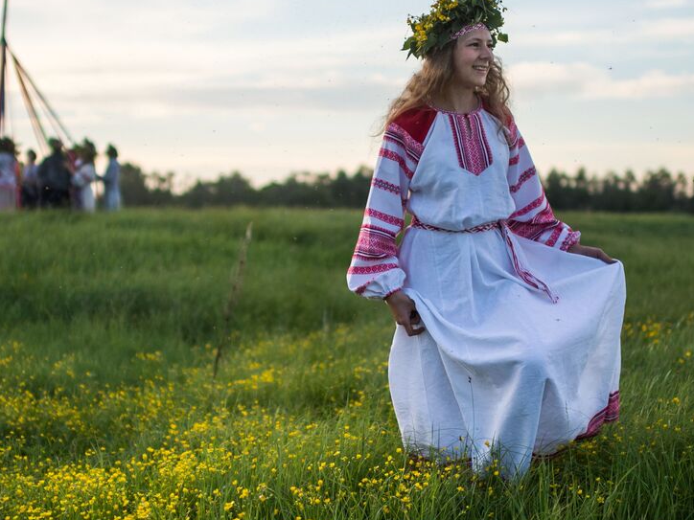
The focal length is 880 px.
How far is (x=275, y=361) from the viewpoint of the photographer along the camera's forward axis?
739 centimetres

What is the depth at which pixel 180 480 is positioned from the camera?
407cm

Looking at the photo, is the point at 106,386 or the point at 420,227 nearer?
the point at 420,227

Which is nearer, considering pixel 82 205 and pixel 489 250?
pixel 489 250

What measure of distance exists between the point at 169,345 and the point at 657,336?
4352 mm

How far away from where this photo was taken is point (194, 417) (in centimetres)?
573

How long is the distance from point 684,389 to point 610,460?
1143mm

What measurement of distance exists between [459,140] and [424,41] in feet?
1.70

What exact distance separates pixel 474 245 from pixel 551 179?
5402cm

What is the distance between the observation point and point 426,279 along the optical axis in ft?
13.5

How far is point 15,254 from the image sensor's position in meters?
10.6

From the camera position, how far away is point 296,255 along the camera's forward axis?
542 inches

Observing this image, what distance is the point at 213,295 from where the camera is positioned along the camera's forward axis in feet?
33.3

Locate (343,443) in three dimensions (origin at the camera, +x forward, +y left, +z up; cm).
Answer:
(439, 2, -93)

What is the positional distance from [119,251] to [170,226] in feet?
9.07

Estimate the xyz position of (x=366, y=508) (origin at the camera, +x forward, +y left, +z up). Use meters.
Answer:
(3.74, -0.08, -1.07)

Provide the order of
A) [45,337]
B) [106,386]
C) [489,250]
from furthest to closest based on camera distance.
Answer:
[45,337] > [106,386] > [489,250]

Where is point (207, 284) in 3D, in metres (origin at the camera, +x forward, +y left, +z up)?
(10.52, 1.69, -0.30)

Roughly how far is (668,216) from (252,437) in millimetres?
29295

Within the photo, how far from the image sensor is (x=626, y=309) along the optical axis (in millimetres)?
9633

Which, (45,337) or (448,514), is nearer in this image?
(448,514)

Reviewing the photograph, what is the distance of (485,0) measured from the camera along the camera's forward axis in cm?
432

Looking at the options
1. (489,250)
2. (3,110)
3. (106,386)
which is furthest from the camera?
(3,110)
